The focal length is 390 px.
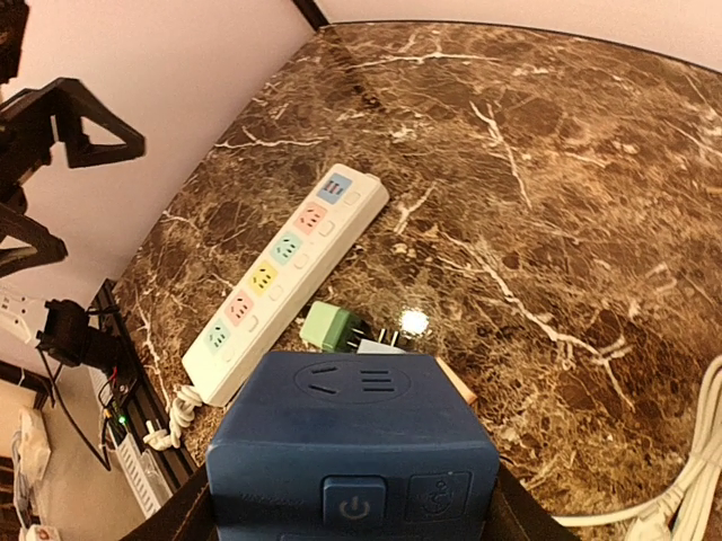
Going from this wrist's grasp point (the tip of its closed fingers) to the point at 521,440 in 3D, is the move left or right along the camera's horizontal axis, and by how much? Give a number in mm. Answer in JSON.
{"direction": "right", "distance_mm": 128}

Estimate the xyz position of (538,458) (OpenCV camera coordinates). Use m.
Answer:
(0.139, 0.138, 0.240)

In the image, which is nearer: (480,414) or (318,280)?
(480,414)

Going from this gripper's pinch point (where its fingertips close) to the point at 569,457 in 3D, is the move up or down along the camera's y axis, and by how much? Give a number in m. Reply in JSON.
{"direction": "down", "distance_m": 0.083}

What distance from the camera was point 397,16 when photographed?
601 mm

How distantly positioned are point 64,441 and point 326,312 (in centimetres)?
62.8

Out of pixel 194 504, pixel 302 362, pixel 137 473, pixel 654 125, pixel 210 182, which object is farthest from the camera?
pixel 210 182

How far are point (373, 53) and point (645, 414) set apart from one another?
0.607m

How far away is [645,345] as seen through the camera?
23.1cm

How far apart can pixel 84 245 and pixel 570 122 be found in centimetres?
81.9

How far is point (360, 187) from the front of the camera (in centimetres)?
39.9

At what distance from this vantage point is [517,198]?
13.32 inches

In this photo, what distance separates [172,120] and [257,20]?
0.274 metres

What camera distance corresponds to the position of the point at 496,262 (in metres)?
0.324

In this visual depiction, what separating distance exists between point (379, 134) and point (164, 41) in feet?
1.559

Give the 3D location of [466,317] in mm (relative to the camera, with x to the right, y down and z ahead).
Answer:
(99, 39, 318)

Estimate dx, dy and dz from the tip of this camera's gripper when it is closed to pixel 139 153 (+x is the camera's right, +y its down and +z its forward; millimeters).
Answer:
(-139, -129, 127)

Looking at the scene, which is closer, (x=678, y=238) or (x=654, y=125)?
(x=678, y=238)

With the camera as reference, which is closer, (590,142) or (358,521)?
(358,521)

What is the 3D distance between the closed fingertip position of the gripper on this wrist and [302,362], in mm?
35

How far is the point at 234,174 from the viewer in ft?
1.967

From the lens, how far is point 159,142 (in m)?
0.664

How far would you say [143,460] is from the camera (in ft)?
1.387

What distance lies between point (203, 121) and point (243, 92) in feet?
0.339

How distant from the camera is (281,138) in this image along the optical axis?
1.887 feet

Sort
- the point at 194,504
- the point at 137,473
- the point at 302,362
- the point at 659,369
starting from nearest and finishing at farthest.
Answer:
the point at 194,504, the point at 302,362, the point at 659,369, the point at 137,473

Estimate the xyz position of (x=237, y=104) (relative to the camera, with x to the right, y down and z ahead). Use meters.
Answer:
(-0.236, -0.349, 0.734)
